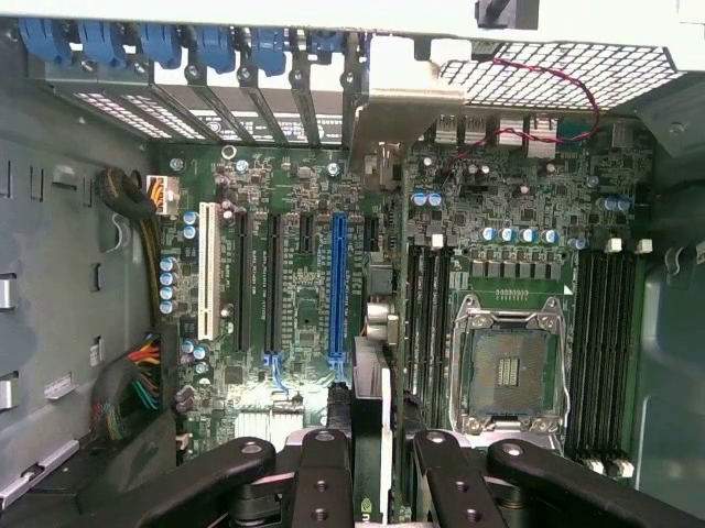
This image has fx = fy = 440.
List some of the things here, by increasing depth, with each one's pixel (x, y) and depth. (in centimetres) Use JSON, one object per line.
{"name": "black cable bundle", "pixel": [120, 193], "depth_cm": 21.6}
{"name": "black cable bundle", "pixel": [112, 382], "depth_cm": 22.2}
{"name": "green motherboard", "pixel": [486, 249], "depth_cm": 28.5}

